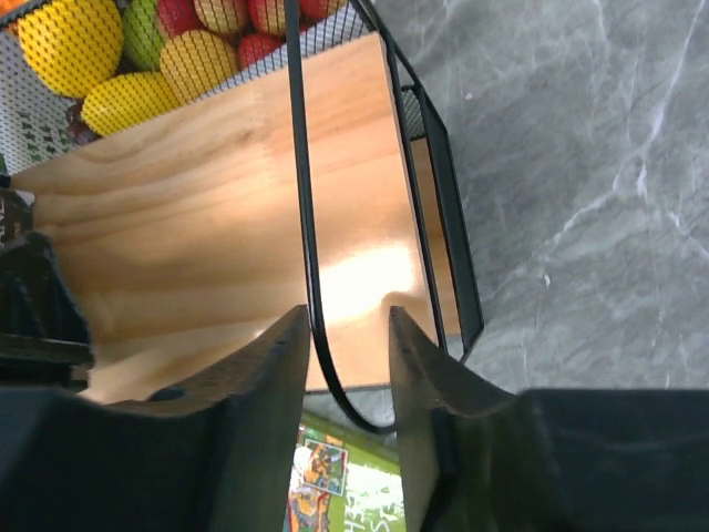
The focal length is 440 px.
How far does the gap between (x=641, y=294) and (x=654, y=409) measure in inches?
12.48

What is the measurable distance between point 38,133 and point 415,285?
1.294 ft

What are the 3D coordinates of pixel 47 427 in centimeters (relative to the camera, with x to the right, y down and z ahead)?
(-2.5, 1.3, 3.4)

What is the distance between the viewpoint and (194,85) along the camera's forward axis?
32.3 centimetres

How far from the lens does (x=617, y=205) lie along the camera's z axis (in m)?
0.304

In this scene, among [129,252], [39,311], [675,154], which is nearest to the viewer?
[39,311]

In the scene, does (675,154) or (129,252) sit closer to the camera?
(129,252)

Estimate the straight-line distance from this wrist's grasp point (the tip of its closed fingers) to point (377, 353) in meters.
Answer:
0.044

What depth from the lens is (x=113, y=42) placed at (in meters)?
0.342

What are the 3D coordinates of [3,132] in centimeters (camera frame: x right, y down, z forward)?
(-30.7, -11.2, 36.8)

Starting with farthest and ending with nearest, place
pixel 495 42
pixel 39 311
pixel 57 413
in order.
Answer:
pixel 495 42, pixel 39 311, pixel 57 413

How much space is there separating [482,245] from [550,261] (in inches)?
1.96

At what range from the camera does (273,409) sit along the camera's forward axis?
96mm

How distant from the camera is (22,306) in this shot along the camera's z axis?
195mm

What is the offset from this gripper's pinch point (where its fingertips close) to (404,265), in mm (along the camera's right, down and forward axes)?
(23, -18, 33)

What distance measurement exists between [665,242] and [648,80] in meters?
0.112

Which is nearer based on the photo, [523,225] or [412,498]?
[412,498]

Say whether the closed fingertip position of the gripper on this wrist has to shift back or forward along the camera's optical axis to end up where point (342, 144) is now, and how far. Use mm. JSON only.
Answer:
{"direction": "forward", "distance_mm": 43}

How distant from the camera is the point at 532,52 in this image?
0.322 m

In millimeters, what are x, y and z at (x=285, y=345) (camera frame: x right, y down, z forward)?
(-19, 20, 108)

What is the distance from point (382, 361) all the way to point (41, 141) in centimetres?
38.9

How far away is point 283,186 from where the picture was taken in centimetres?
20.3

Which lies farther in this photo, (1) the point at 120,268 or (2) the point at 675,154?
(2) the point at 675,154

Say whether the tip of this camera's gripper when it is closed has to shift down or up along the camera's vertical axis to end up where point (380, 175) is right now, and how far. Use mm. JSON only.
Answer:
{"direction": "up", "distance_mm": 56}

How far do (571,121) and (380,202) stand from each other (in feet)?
0.680

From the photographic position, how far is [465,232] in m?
0.333

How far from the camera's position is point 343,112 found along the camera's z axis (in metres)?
0.192
